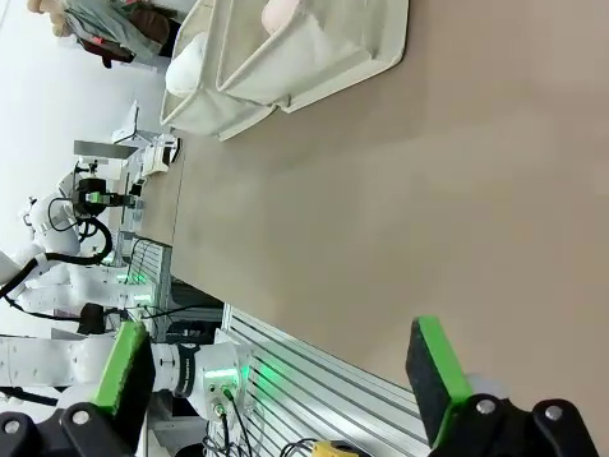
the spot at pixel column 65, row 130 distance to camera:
4.56 m
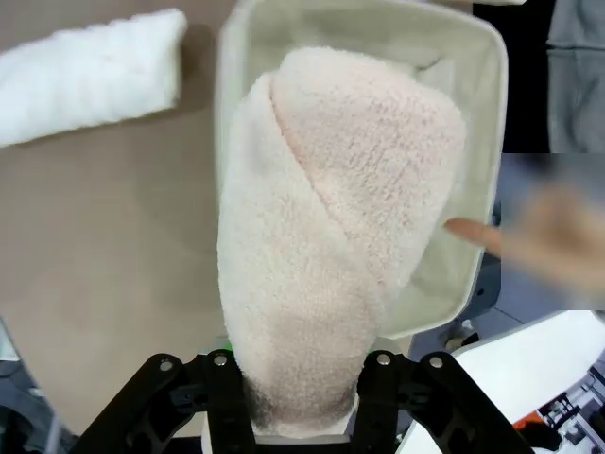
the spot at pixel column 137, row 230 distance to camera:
0.32 m
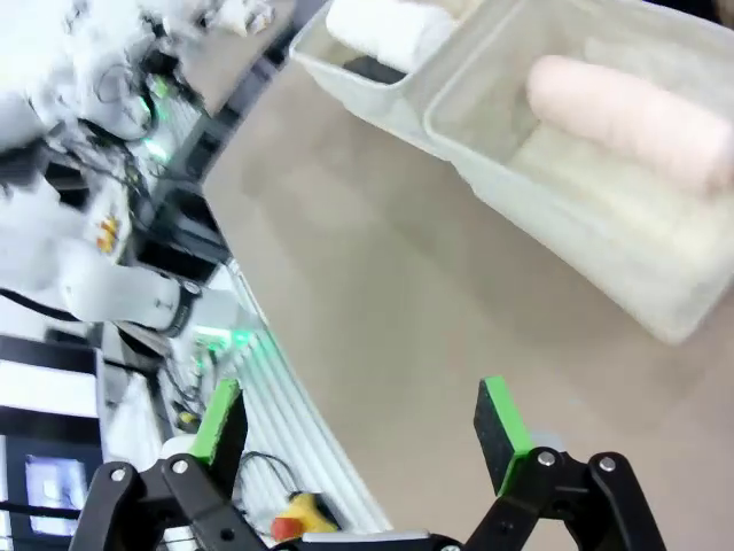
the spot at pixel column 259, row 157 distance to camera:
0.75 m
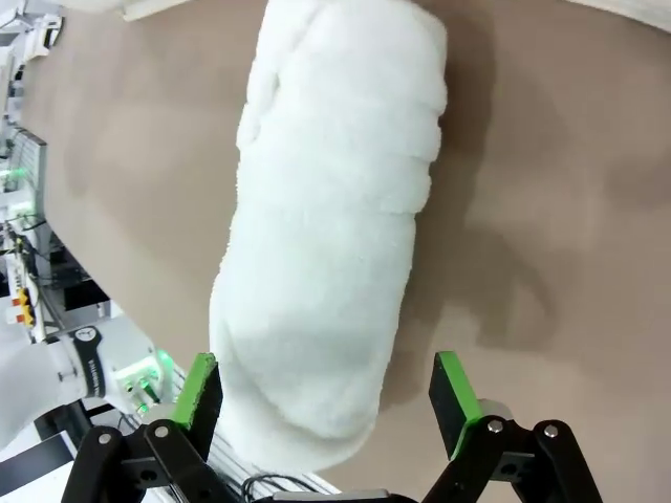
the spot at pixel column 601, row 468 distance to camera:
0.14 m
